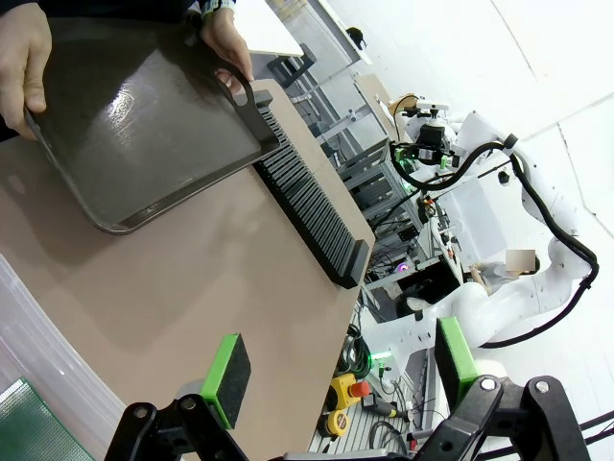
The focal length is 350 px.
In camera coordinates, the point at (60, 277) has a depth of 0.30 meters.
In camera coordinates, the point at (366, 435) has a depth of 0.87 meters.
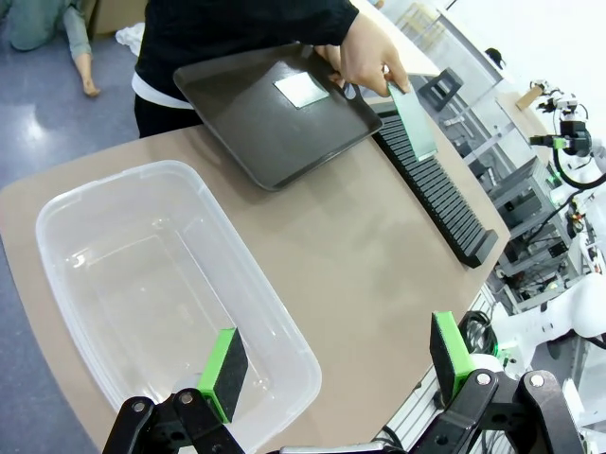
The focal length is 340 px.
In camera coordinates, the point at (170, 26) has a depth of 0.50 meters.
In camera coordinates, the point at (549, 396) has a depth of 0.07 meters.
